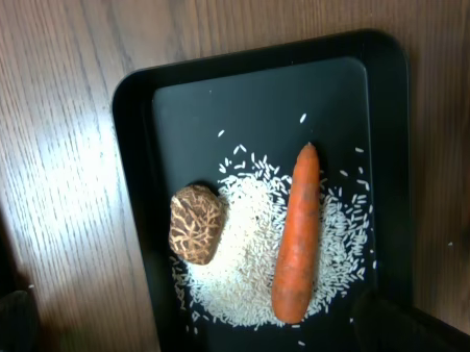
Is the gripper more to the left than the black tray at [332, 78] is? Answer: yes
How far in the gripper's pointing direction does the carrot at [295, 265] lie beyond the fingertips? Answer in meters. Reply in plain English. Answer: Depth-wise, along the approach, the carrot at [295, 265] lies in front of the fingers by 0.128 m.
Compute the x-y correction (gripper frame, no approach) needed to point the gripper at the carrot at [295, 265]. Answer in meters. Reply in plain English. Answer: The sideways and vertical offset from the gripper's axis to the carrot at [295, 265] is 0.074 m right and 0.088 m down.
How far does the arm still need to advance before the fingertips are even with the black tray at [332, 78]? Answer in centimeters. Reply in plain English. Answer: Along the gripper's pointing direction, the black tray at [332, 78] lies ahead of the fingertips by 17.7 cm.
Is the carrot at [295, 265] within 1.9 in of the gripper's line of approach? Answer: no
